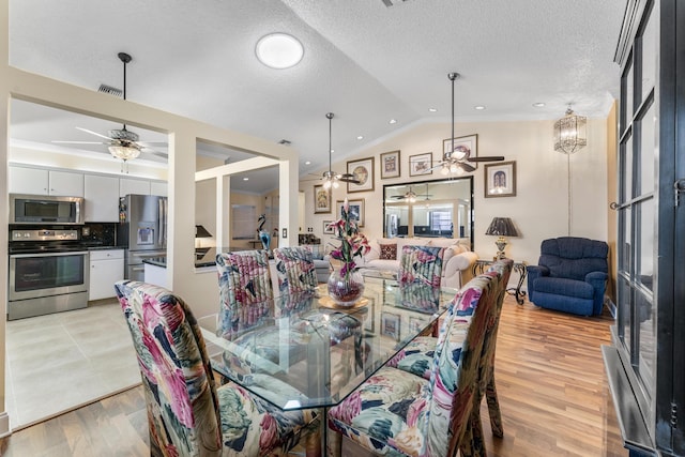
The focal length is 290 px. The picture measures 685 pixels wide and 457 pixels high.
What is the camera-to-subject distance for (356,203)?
7133mm

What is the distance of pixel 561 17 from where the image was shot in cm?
237

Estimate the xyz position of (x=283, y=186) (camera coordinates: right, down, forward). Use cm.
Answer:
(-75, -53, 362)

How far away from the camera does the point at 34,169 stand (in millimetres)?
4031

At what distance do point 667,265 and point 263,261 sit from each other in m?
2.19

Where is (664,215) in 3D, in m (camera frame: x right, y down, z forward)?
(0.79, -0.03, 0.70)

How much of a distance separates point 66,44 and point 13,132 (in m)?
2.33

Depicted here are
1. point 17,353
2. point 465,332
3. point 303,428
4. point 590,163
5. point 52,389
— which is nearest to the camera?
point 465,332

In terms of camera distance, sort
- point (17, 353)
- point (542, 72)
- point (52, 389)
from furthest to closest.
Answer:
point (542, 72) → point (17, 353) → point (52, 389)

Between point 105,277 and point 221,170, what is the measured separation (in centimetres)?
238

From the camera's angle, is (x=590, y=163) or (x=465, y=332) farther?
(x=590, y=163)

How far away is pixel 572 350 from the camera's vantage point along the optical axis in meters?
2.73

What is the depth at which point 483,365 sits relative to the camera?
1208 mm

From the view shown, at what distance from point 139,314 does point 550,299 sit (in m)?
4.56

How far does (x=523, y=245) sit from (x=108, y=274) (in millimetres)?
6833

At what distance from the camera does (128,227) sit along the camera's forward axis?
4590 mm

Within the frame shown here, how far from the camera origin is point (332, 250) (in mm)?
2023

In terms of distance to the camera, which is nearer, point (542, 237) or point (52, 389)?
point (52, 389)

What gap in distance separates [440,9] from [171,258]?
324 centimetres

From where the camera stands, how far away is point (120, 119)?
218cm

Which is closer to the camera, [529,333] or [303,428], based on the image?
[303,428]

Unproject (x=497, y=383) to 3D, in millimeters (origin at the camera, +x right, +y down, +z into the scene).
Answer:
(1166, 1171, 2164)

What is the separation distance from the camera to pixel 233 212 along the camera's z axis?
9.03 meters
